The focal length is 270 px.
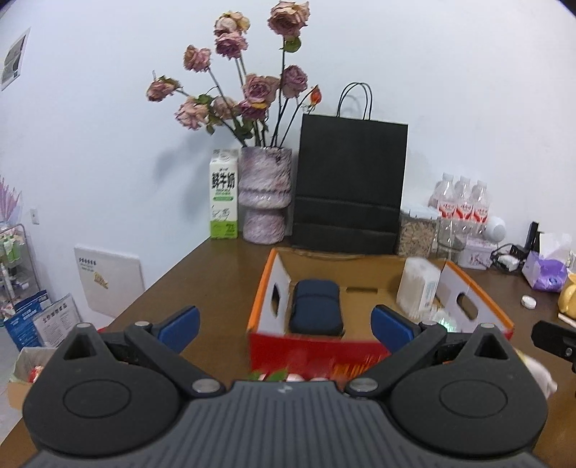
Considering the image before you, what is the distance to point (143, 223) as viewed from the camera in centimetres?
86.9

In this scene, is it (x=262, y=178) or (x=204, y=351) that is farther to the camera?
(x=262, y=178)

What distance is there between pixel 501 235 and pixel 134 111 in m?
1.26

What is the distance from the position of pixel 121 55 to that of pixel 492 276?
4.561ft

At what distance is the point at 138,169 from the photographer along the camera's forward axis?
2.647 feet

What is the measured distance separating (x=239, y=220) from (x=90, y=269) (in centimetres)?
82.6

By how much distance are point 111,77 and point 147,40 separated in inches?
7.97

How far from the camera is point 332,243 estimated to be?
0.66m

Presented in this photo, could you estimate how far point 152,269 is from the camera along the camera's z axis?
92.5 cm

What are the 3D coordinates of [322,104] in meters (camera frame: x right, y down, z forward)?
(0.098, -0.373, 0.665)

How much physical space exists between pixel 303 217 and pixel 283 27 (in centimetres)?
43.5

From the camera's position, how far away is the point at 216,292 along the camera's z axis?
18.05 inches

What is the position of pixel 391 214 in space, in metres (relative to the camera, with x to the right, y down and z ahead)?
(0.254, -0.063, 0.615)

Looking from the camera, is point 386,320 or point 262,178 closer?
point 386,320

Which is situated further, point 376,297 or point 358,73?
point 358,73

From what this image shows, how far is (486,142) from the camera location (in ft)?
1.99

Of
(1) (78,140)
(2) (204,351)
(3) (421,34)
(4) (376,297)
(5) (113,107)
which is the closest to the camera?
(2) (204,351)

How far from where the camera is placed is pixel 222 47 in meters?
0.41

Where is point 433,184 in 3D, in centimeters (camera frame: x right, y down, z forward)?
(42.6, -16.4, 68.2)

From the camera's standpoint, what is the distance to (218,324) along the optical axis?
0.37 m

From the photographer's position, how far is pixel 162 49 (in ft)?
2.16

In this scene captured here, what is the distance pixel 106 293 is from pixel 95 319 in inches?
10.17

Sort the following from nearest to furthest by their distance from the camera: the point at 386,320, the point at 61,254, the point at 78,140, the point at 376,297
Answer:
1. the point at 386,320
2. the point at 376,297
3. the point at 78,140
4. the point at 61,254
